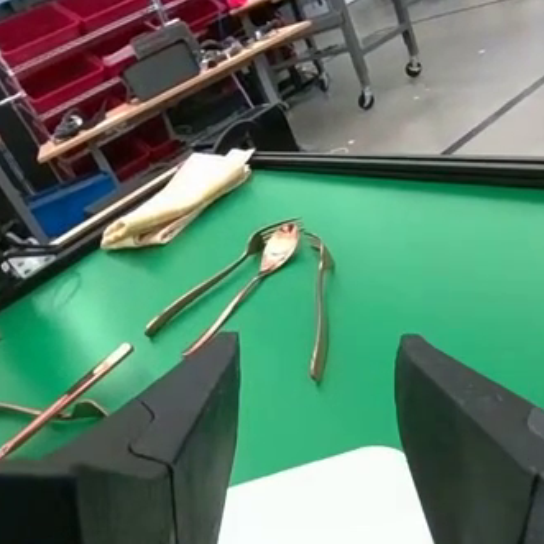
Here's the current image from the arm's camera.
Where does the thin copper handle located at (244,291) sit laterally compared with the fingertips?
A) left: 3.1 cm
B) right: 3.1 cm
A
Please tell me the depth of the thin copper handle located at (244,291) as seen from the camera.
A) 45.3 cm
B) 21.0 cm
A
Is the utensil located at (281,247) less than 70 cm away from the gripper tips or not?
A) No
B) Yes
B
